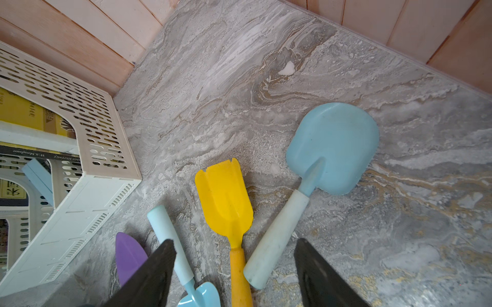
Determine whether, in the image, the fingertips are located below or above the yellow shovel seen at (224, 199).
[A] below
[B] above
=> A
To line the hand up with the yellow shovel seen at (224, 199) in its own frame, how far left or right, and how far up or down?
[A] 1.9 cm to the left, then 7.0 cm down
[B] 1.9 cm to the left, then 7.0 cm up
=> A
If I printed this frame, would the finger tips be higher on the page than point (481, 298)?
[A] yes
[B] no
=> A
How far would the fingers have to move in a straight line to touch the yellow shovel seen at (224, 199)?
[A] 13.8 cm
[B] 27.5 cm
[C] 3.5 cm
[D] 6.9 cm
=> A
